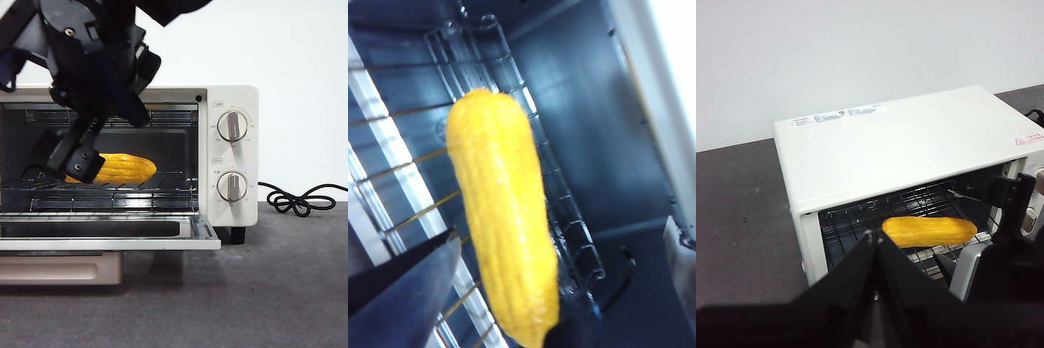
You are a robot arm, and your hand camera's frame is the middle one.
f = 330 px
<question>do i go right to grab the corn at <502, 217>? Answer yes or no.</question>
<answer>no</answer>
<question>How far is the corn at <502, 217> from the tool's pointing line, up or down, in the wrist camera image?</question>
<answer>up: 8 millimeters</answer>
